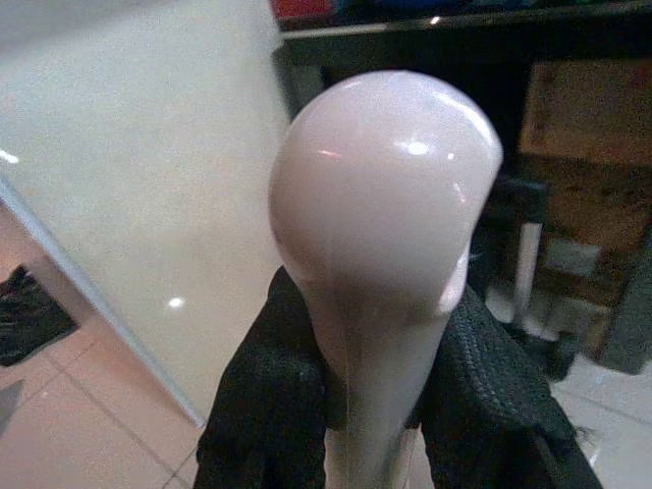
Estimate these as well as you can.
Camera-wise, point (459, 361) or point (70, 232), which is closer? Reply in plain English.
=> Weighing point (459, 361) against point (70, 232) for camera distance, the nearer is point (459, 361).
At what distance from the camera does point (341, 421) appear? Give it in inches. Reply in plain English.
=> By my estimate, point (341, 421) is 2.9 inches from the camera.
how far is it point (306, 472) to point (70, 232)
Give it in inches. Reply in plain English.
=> Taking depth into account, point (306, 472) and point (70, 232) are 26.6 inches apart.
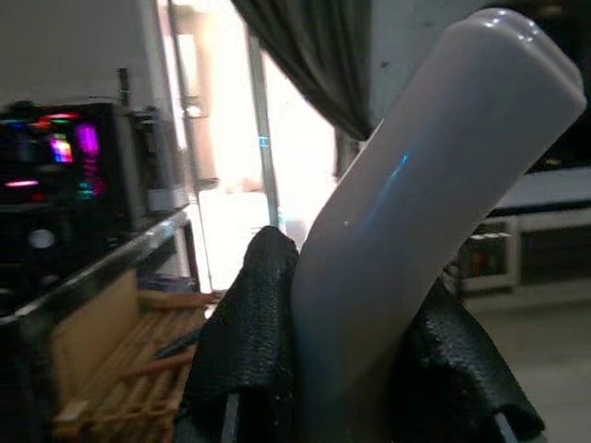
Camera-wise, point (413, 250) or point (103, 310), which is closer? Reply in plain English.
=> Weighing point (413, 250) against point (103, 310) for camera distance, the nearer is point (413, 250).
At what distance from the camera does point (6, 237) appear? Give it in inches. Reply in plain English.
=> By my estimate, point (6, 237) is 37.5 inches from the camera.
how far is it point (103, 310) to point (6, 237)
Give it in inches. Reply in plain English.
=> Taking depth into account, point (103, 310) and point (6, 237) are 12.2 inches apart.
